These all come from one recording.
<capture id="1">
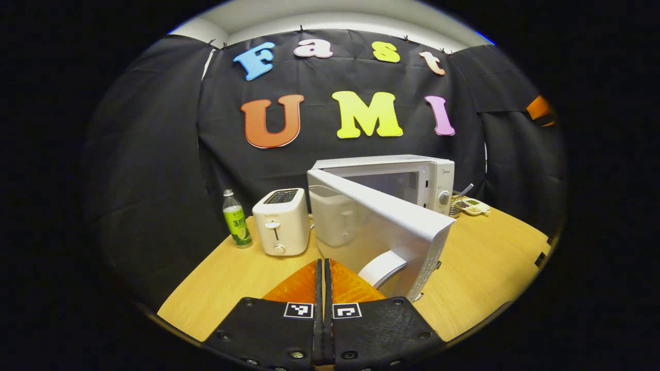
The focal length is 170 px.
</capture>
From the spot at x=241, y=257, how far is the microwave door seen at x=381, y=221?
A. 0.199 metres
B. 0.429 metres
B
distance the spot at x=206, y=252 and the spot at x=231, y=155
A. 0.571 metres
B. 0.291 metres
A
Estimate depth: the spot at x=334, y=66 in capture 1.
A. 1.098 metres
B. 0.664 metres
B
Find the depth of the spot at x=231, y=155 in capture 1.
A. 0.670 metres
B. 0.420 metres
A
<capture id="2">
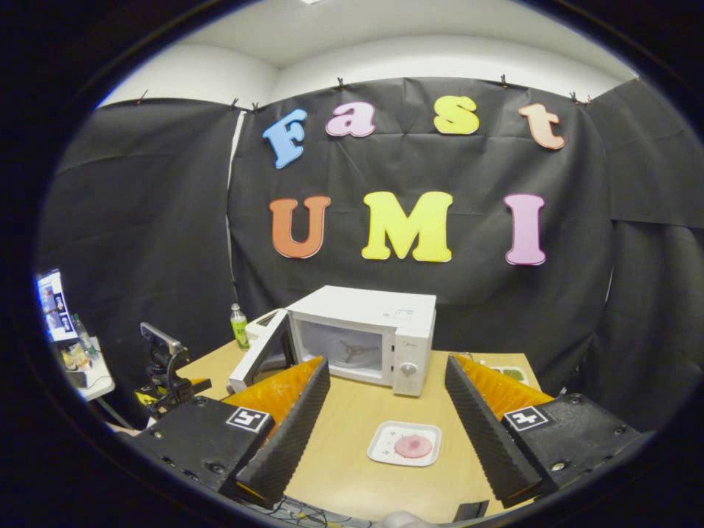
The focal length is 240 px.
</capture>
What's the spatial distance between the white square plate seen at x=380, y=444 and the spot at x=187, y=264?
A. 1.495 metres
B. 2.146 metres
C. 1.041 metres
C
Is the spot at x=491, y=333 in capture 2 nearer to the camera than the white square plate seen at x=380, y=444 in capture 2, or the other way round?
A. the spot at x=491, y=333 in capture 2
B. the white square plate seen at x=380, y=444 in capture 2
B
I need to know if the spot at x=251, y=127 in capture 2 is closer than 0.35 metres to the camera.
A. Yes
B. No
B
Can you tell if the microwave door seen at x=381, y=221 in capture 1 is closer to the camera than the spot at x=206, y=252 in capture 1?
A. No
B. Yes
B
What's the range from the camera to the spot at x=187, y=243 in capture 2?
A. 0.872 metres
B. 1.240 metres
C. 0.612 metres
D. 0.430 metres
A
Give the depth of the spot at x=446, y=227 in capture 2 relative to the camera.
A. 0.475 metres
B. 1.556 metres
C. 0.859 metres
C
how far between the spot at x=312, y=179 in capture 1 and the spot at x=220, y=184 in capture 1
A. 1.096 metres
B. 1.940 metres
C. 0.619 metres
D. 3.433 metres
C
